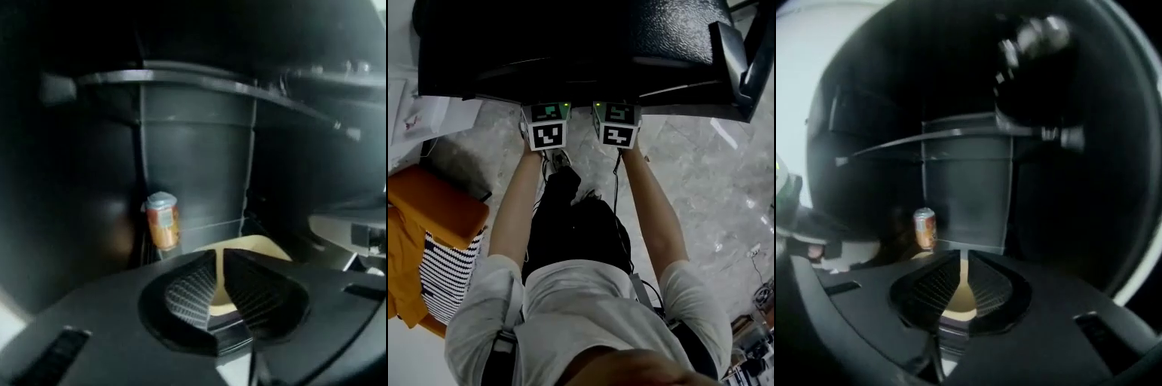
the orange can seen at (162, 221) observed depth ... 25.9 centimetres
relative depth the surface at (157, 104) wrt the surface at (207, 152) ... -6.3 centimetres
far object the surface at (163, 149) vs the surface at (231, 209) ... The surface at (231, 209)
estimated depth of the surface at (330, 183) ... 15.5 centimetres
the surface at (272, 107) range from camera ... 25.1 centimetres
